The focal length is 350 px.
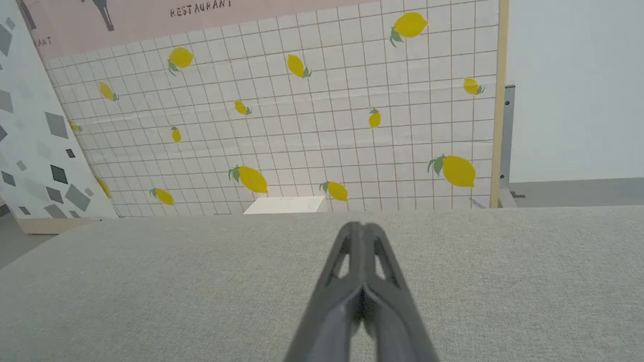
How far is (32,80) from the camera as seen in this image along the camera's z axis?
114.9cm

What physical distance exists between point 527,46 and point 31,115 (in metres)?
1.526

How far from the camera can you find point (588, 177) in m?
0.971

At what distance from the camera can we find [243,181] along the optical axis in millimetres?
1099

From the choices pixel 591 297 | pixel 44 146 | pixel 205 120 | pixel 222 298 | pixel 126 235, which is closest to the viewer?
pixel 591 297

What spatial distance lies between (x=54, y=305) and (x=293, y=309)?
0.904ft

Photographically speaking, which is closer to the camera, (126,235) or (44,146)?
(126,235)

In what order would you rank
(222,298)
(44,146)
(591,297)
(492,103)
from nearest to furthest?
(591,297) → (222,298) → (492,103) → (44,146)

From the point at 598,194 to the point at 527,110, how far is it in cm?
32.5

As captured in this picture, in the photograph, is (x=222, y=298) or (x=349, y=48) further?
(x=349, y=48)

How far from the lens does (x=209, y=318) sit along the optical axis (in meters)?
0.311

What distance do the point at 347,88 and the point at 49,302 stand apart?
0.709 m

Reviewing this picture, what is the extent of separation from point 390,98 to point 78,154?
105.8 cm

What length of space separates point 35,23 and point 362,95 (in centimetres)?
96.5

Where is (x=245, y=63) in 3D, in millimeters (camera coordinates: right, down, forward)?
(-195, -299, 935)

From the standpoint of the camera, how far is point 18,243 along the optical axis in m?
1.485

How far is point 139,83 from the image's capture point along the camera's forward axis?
105.0cm

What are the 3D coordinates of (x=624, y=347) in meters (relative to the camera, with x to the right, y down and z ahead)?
(0.200, 0.110, 0.208)

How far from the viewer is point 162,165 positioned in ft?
3.803

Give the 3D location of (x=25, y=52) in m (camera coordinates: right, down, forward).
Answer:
(-0.887, -0.386, 1.107)

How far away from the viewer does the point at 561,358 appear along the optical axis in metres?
0.210

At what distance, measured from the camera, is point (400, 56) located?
2.682 ft

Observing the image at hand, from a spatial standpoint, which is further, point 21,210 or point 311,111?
point 21,210
